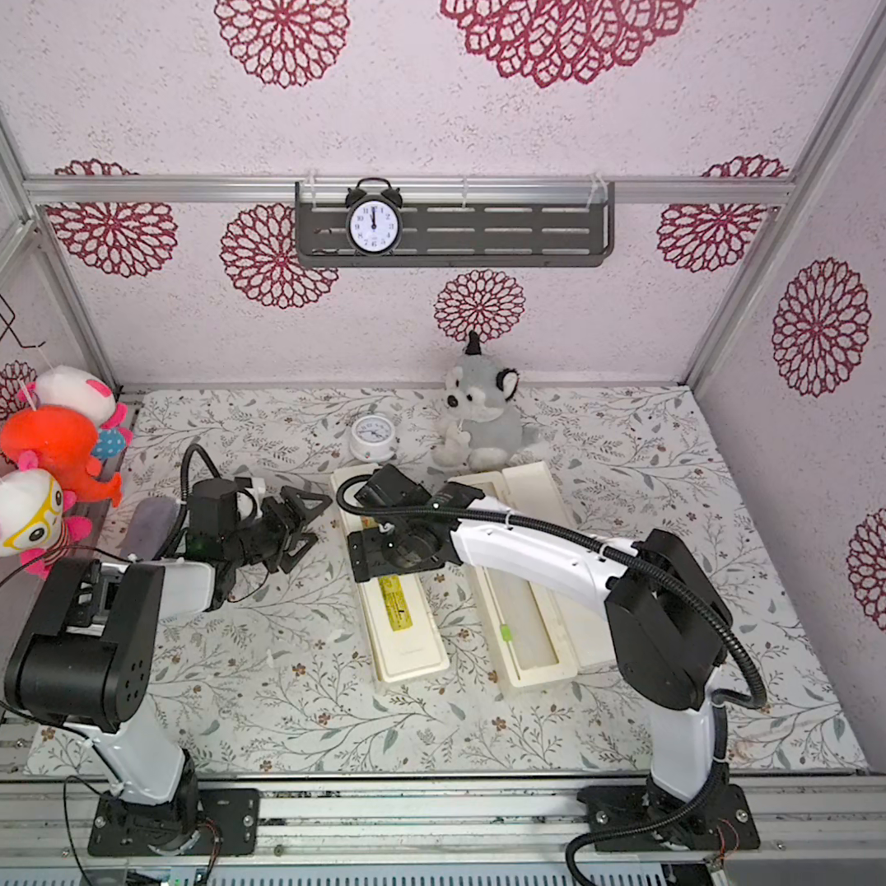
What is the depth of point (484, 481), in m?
1.009
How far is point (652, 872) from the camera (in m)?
0.728
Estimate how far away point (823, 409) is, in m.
0.934
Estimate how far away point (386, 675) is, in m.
0.792
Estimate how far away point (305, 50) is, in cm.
81.8
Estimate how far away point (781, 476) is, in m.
1.027
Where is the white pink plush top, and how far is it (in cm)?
(77, 389), 96.5 cm
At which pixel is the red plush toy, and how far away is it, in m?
(61, 439), 0.890 m
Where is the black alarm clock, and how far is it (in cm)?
(372, 216), 91.1 cm
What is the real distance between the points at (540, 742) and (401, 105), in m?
0.901
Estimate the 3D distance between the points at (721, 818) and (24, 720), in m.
0.927
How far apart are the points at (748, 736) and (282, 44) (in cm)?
111.2
